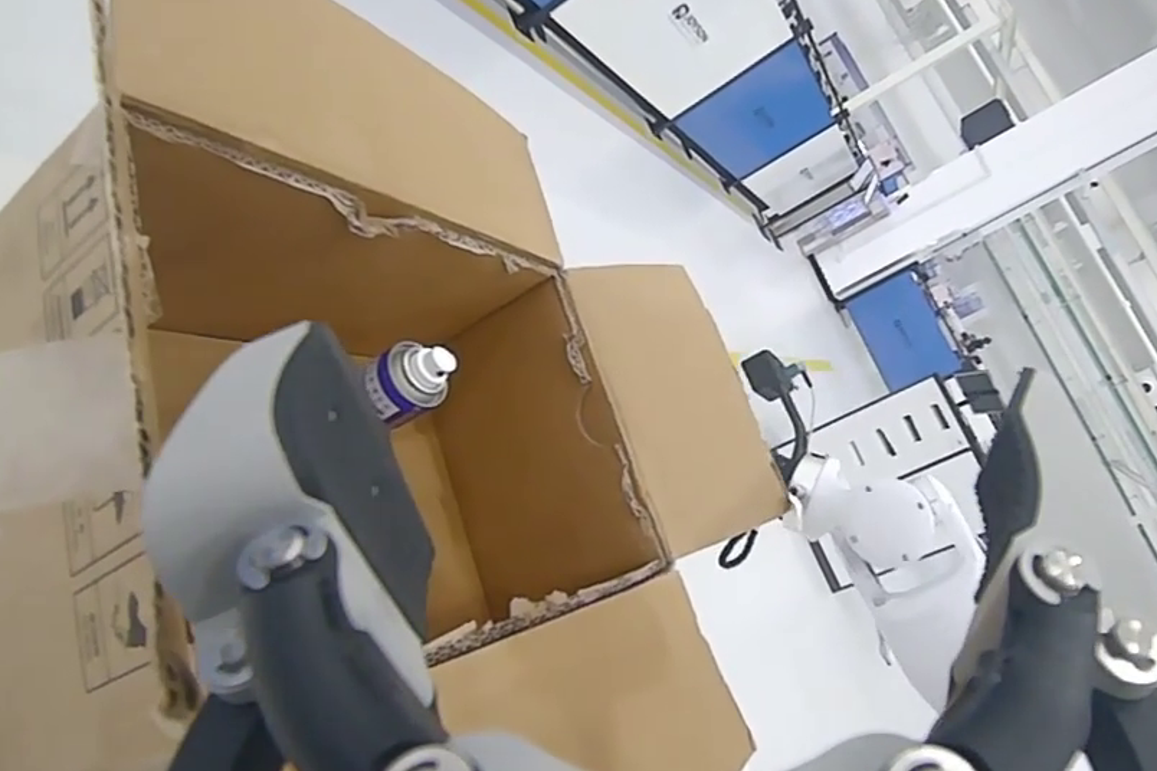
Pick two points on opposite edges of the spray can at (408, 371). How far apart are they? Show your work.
True span ~ 4.4 cm
Opposite edges: (396, 346), (428, 410)
Apparent span = sqrt((428 - 396)**2 + (410 - 346)**2) = 72 px
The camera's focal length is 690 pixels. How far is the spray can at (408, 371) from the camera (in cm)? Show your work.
Depth = focal length * true span / apparent span = 690 * 4.4 / 72 = 42.2 cm
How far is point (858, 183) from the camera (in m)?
5.379
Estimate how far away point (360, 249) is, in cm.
38.4
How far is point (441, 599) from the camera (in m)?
0.470
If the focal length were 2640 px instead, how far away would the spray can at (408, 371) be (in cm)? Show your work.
Depth = focal length * true span / apparent span = 2640 * 4.4 / 72 = 161.3 cm
